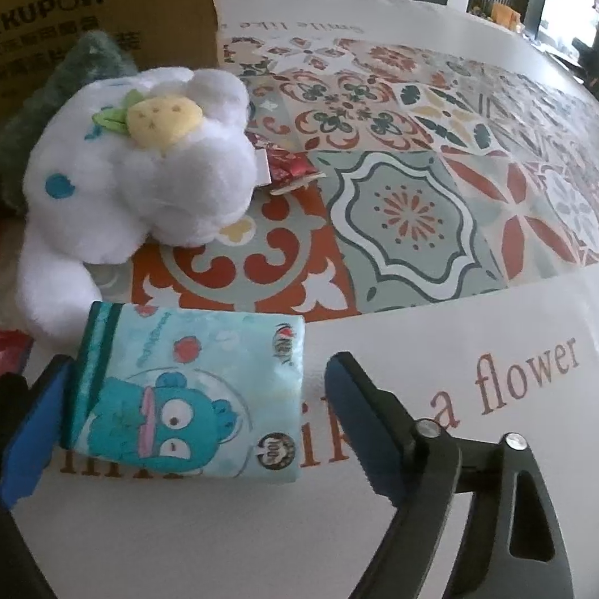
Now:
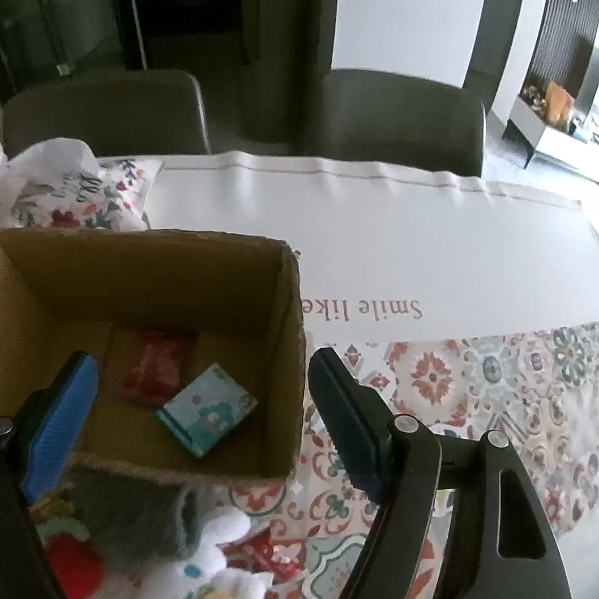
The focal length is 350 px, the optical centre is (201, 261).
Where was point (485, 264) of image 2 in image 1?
[422, 25]
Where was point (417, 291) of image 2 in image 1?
[354, 23]
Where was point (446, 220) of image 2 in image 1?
[375, 5]
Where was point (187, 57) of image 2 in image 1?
out of view
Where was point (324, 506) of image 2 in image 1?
[313, 121]
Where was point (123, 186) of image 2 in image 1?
out of view
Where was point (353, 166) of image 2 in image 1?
out of view
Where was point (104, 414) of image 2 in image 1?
hidden
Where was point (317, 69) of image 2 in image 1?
out of view
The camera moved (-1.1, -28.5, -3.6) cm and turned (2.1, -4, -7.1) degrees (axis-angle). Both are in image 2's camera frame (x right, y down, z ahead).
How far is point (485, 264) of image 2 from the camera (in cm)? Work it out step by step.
In image 1: (422, 25)
Lens distortion: too large to triangulate
Estimated depth ≈ 35.9 cm
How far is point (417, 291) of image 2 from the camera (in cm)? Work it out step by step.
In image 1: (354, 23)
Lens distortion: too large to triangulate
Estimated depth ≈ 35.0 cm
